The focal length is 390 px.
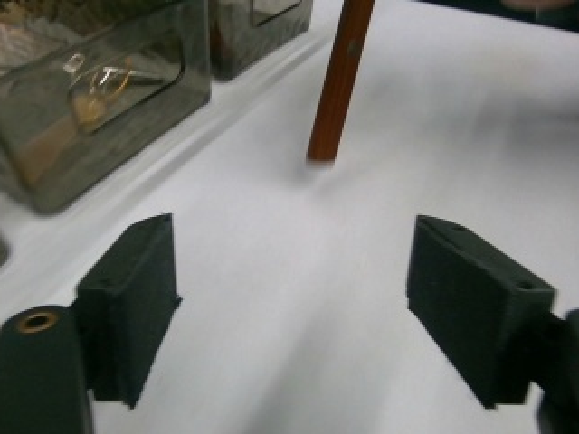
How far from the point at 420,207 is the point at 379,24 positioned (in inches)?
10.65

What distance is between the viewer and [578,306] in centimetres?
19.7

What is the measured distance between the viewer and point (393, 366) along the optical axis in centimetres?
16.6

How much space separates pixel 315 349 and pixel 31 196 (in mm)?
157

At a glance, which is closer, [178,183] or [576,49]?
[178,183]

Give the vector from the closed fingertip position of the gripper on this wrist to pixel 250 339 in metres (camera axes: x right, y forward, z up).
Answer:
(-0.017, 0.052, -0.044)

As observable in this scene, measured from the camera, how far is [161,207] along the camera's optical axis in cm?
21.1

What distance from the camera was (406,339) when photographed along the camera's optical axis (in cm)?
17.5

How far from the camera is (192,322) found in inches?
6.60

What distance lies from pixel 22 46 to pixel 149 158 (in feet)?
0.66

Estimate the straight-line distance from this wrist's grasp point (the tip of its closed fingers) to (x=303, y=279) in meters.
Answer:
0.08

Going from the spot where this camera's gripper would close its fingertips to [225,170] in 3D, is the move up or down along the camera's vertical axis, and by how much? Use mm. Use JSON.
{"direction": "up", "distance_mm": 36}

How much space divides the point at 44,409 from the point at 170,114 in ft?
0.76

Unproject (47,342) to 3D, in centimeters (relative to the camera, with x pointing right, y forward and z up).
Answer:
(-3.6, 5.5, -1.9)

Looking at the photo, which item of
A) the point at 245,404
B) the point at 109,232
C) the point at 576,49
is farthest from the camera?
the point at 576,49

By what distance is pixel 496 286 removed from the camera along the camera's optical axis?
0.07 meters

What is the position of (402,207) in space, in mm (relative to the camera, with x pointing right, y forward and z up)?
(65, 232, 6)

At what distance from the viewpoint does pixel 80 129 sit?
0.19 metres

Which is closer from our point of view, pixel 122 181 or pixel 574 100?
pixel 122 181

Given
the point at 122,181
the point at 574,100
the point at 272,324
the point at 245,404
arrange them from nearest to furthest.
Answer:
the point at 245,404 < the point at 272,324 < the point at 122,181 < the point at 574,100

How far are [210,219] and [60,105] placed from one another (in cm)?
9.0

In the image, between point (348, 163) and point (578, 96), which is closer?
point (348, 163)

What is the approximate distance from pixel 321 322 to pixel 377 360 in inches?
1.08

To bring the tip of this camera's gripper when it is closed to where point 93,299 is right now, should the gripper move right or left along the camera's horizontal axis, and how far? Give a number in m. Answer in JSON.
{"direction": "left", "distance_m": 0.034}

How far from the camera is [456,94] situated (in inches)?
13.00

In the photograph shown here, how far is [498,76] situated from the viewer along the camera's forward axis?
35.9 cm

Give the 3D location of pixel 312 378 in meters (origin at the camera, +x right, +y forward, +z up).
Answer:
(0.009, 0.158, -0.065)
